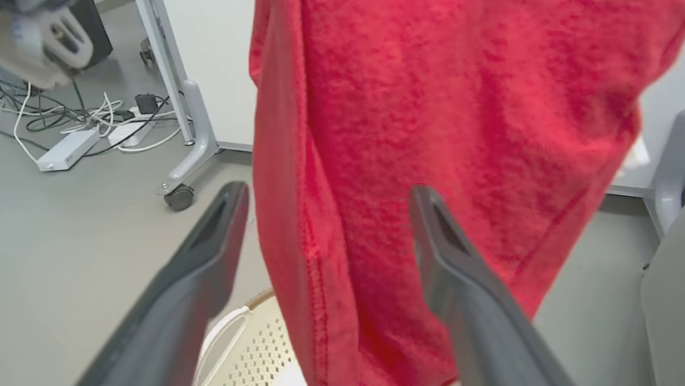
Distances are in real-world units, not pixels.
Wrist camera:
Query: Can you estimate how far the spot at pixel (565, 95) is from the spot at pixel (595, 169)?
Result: around 0.023 m
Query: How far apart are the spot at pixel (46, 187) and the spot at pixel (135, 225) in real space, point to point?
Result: around 0.384 m
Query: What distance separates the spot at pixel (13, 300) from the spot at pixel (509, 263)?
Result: around 0.954 m
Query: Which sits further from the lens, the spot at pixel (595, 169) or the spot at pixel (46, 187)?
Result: the spot at pixel (46, 187)
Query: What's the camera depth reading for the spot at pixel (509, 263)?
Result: around 0.134 m
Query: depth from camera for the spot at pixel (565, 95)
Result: around 0.111 m
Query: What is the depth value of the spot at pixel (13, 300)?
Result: around 0.761 m
